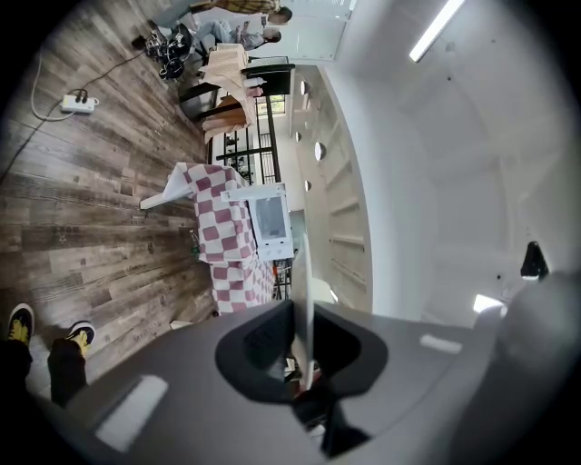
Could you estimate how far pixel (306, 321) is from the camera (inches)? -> That's 3.4 inches.
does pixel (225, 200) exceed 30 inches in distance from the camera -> No.
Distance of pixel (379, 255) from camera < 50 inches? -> No.
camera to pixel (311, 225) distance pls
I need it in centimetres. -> Looks like 617.4 centimetres.
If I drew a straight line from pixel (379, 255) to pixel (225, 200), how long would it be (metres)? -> Close to 2.217 metres.
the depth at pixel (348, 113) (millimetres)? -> 1797 millimetres, roughly.
